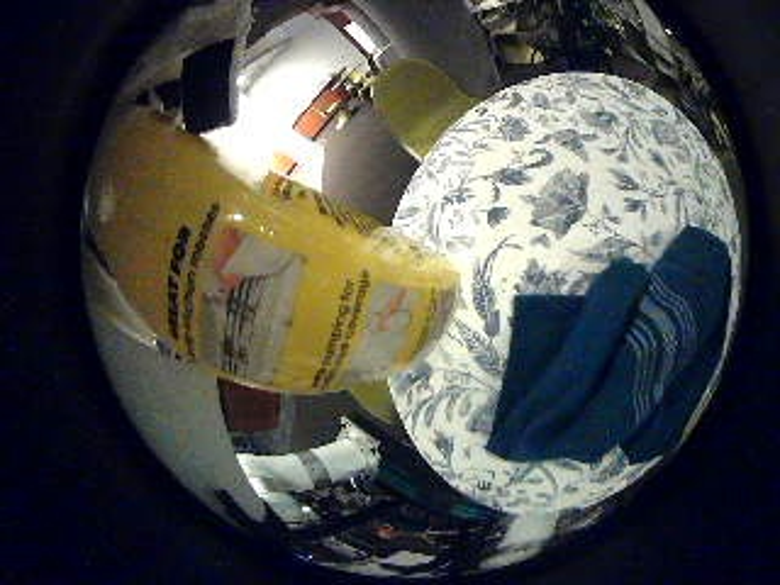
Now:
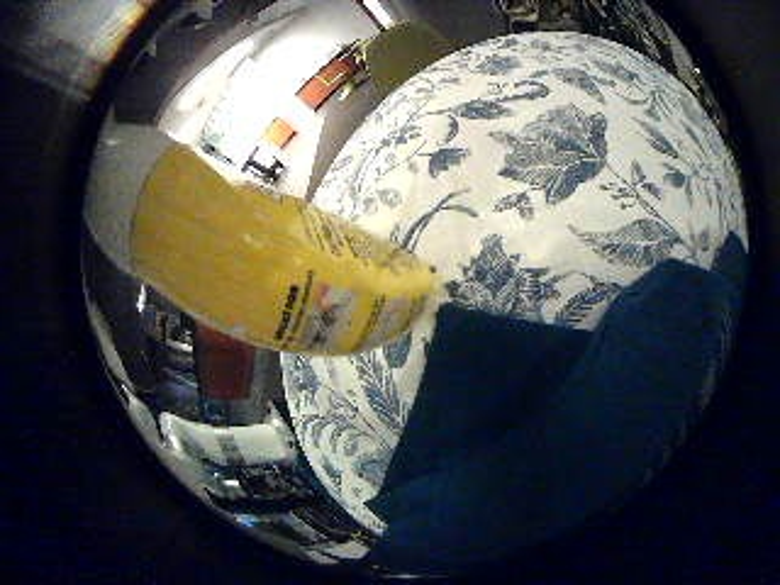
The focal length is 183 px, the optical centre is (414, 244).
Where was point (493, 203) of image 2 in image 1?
[529, 241]
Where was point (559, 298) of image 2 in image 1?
[568, 283]
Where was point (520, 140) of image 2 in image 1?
[538, 199]
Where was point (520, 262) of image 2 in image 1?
[547, 269]
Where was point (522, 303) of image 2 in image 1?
[552, 288]
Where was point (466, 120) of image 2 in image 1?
[504, 186]
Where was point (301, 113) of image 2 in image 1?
[300, 145]
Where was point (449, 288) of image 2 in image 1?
[516, 287]
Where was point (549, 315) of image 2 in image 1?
[564, 291]
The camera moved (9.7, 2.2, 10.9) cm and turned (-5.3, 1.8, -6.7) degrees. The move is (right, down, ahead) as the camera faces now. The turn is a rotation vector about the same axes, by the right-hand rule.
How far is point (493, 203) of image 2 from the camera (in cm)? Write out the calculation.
In image 1: (529, 241)
Lens distortion: too large to triangulate
Depth by eye ~ 12.5 cm
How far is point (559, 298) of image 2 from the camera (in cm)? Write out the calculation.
In image 1: (568, 283)
Lens distortion: too large to triangulate
Depth by eye ~ 8.6 cm
